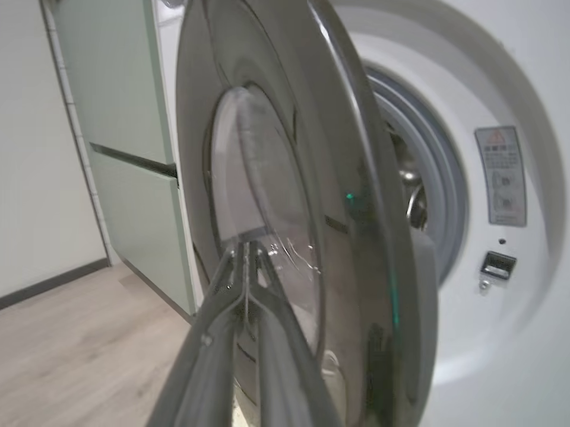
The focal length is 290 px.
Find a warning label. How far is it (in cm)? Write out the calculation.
Position in the image: (496, 140)
Endpoints: (495, 127), (511, 225)
Span in pixels = √((511 - 495)² + (225 - 127)²) = 99 px
True span ≈ 7.9 cm
Distance from the camera = focal length × true span / span in pixels = 290 × 7.9 / 99 = 23.1 cm
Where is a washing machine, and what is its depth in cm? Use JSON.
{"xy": [478, 83], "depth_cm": 21.1}
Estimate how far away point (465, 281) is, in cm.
26.1
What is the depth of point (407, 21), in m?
0.227
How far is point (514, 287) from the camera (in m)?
0.231
